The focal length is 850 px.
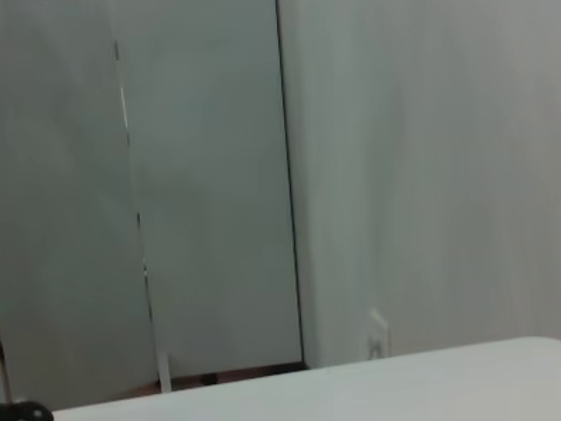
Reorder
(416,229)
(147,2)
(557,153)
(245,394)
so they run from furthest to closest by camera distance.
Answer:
(147,2) → (416,229) → (557,153) → (245,394)

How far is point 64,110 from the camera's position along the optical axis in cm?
204.9

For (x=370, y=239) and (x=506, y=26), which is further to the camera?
(x=370, y=239)

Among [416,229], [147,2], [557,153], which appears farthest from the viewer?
[147,2]

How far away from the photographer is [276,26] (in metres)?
2.09

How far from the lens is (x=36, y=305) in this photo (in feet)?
7.08

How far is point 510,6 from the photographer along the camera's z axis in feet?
3.36

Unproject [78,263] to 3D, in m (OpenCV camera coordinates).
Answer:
(-0.518, 0.136, 2.164)

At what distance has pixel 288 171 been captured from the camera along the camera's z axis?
2.19 meters

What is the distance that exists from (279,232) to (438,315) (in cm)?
90.1

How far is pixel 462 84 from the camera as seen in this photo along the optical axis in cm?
117.3

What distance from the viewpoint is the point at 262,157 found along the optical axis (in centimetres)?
217.6

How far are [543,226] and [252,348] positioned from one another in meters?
1.40

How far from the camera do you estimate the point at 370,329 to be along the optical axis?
5.703ft

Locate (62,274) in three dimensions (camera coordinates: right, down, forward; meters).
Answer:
(-0.557, 0.165, 2.161)

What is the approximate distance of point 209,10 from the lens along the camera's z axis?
2.05m

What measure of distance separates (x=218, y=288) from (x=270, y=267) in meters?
0.15

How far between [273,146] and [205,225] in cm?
27.0

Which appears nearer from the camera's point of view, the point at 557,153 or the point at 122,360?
the point at 557,153

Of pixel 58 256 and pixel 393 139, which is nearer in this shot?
pixel 393 139

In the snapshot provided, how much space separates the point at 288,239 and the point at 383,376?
5.058ft

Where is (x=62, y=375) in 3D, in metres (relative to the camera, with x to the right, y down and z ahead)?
(-0.572, 0.434, 2.219)

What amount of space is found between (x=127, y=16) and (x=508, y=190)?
120.7cm
